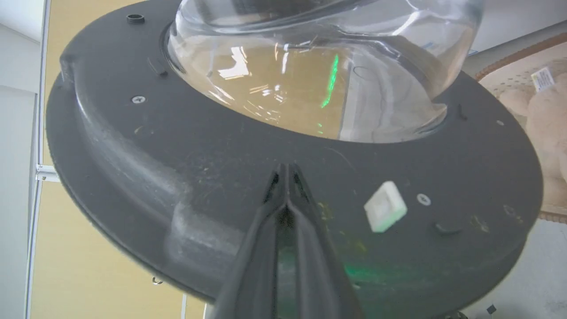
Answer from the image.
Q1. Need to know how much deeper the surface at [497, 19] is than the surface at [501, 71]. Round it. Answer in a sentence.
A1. The depth gap between the surface at [501, 71] and the farther surface at [497, 19] is 6 cm.

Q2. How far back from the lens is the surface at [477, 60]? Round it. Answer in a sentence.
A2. The distance from the camera to the surface at [477, 60] comes out to 49 cm.

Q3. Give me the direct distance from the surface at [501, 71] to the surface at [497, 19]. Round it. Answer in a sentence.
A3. The vector from the surface at [501, 71] to the surface at [497, 19] has a length of 14 cm.

